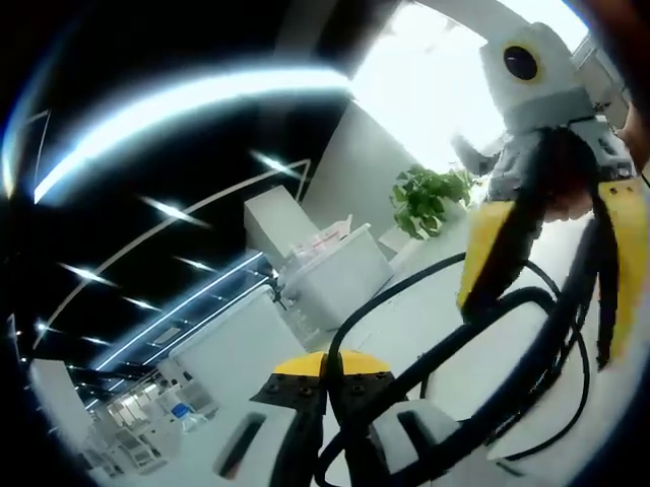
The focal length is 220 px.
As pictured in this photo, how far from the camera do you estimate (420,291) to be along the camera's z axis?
0.47 metres

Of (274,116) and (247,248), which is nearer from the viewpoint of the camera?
(274,116)

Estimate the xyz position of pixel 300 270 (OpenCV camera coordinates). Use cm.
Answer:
(-10.6, 7.4, 68.7)

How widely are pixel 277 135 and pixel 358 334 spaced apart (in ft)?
9.26

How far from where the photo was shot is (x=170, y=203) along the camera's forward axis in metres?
2.19

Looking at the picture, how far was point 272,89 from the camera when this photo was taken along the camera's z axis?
6.149 ft

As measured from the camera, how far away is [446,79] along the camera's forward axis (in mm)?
1516

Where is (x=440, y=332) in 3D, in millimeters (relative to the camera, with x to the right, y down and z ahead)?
(152, 120, 260)

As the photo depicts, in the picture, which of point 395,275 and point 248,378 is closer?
point 248,378

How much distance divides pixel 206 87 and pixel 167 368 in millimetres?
5474

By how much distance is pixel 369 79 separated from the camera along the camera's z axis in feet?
6.85

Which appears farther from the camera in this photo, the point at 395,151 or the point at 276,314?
the point at 395,151

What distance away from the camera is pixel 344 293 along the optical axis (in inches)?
28.91

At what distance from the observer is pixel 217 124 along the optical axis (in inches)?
72.71

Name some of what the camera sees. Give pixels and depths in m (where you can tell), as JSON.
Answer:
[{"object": "thin black data cable", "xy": [387, 292]}, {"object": "potted plant", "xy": [433, 198], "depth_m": 0.808}]

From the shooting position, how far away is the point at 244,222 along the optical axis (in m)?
3.48

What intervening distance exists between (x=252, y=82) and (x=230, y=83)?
0.23 m

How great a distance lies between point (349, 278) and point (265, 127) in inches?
96.60
